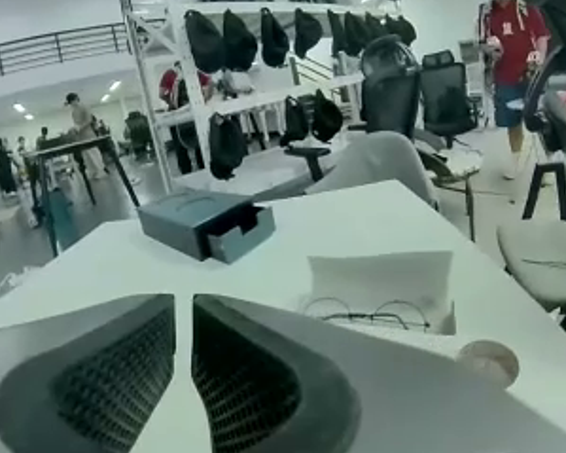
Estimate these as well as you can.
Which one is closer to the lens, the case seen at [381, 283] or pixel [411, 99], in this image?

the case seen at [381, 283]

